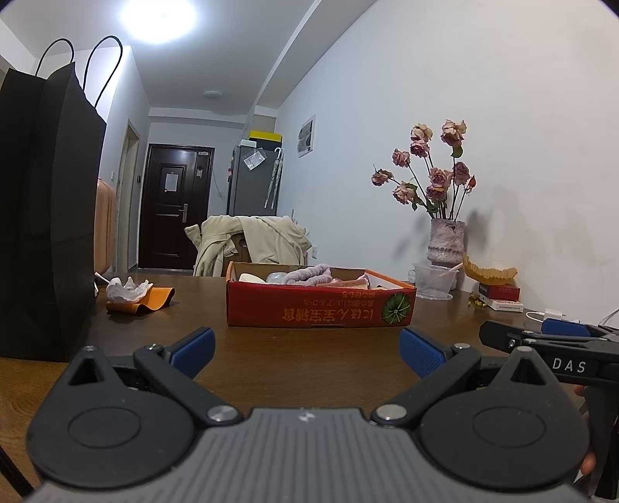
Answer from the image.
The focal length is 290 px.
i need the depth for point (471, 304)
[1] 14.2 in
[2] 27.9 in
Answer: 2
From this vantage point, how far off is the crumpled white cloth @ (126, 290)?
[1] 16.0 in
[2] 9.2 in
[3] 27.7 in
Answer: 1
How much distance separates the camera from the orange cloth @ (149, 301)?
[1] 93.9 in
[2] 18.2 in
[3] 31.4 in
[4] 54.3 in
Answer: 2
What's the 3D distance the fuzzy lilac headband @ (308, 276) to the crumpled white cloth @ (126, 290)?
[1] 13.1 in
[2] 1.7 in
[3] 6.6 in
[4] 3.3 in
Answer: 1
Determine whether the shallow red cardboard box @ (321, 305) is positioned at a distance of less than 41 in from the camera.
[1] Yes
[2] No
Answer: 1
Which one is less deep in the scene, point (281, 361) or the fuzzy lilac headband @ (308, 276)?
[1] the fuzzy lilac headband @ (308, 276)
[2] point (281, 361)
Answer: 2
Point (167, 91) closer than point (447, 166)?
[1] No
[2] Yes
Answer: 1
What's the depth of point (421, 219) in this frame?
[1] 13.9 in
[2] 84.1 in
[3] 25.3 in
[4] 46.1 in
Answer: 4
